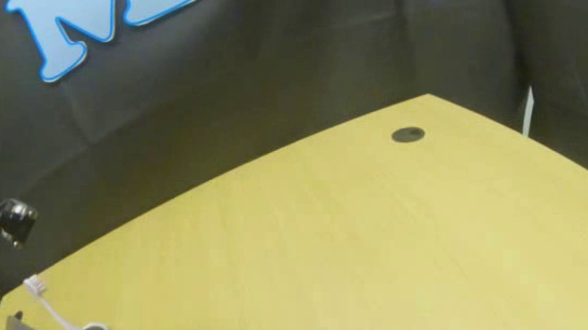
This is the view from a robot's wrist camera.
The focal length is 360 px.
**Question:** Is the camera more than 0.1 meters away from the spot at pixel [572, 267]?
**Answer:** Yes.

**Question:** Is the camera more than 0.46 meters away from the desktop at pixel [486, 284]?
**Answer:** No.

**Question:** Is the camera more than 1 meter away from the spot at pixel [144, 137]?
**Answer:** No.

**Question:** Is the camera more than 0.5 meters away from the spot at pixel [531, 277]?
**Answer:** No.

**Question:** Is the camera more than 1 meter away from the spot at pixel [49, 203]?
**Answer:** No.

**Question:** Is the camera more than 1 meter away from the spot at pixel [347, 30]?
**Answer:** No.

